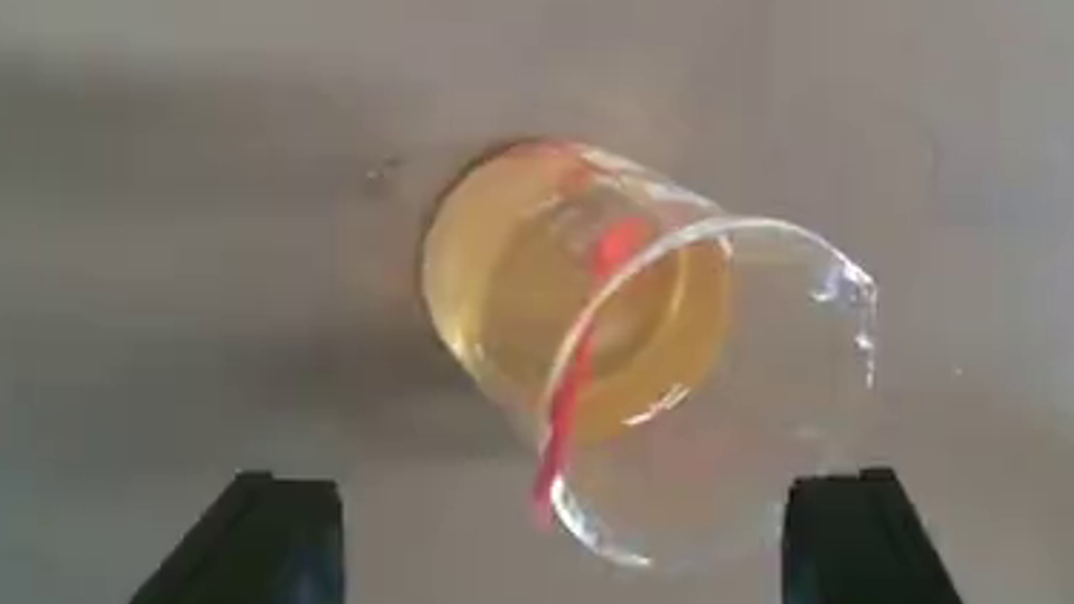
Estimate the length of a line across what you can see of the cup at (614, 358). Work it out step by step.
Real span ≈ 11.1 cm
Edge pixels: (425, 285), (844, 447)
Span in pixels = √((844 - 425)² + (447 - 285)²) = 449 px
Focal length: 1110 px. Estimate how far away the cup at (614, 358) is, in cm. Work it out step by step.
Distance from the camera = focal length · real span / span in pixels = 1110 · 11.1 / 449 = 27.4 cm
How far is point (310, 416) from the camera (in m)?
0.289
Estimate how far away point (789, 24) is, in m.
0.326
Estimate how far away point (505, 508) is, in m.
0.322
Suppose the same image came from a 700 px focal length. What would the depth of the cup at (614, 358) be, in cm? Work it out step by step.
Distance from the camera = focal length · real span / span in pixels = 700 · 11.1 / 449 = 17.3 cm
